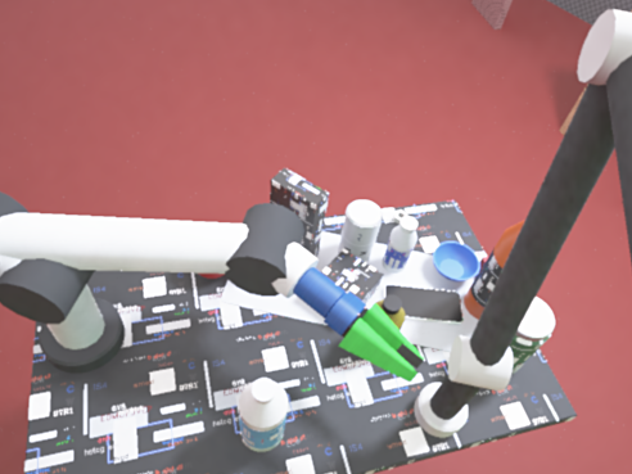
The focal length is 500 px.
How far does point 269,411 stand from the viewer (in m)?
0.65

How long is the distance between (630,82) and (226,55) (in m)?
2.35

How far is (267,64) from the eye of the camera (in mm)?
2501

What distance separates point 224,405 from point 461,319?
44.6 cm

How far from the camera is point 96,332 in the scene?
77.6cm

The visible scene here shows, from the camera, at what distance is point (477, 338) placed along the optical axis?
618mm

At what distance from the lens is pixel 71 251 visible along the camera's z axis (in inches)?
25.22

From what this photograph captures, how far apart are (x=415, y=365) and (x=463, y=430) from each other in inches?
7.19

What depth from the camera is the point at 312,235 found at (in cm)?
88.8

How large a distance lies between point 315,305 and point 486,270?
336mm

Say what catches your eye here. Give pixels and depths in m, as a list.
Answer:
- bottle [262,414]: 0.645 m
- bowl [455,261]: 0.997 m
- can [360,229]: 0.883 m
- phone [428,303]: 0.920 m

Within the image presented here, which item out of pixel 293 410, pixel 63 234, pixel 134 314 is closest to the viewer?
pixel 63 234

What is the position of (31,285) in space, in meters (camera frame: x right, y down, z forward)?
(-0.348, 0.060, 0.614)

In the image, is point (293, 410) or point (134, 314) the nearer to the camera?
point (293, 410)

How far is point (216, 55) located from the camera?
250.4cm

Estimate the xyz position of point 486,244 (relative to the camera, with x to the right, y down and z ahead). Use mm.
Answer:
(651, 31, 1893)

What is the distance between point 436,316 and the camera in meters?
0.90
